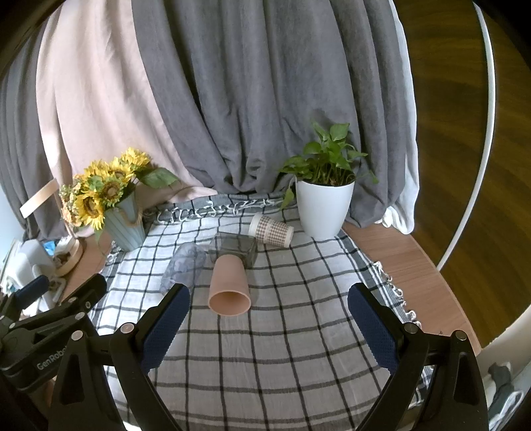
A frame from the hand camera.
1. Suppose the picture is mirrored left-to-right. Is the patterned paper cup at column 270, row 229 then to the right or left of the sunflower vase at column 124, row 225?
left
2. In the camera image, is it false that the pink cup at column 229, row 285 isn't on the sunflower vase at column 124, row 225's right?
yes
